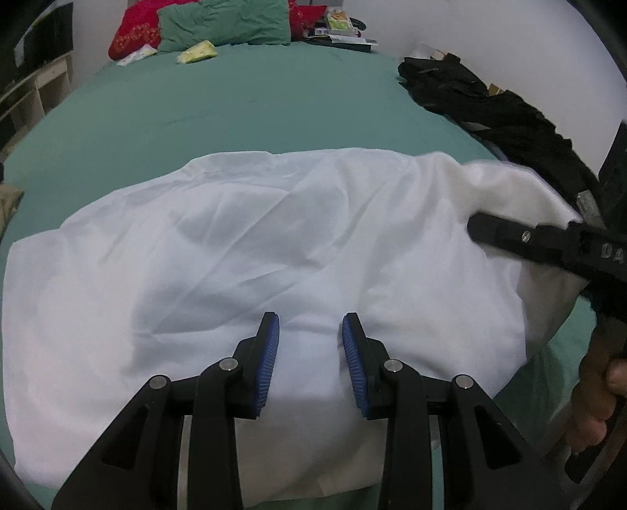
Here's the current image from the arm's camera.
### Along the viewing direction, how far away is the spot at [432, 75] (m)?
0.416 m

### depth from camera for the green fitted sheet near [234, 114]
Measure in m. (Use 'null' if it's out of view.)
0.261 m

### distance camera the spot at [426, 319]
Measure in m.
0.125 m

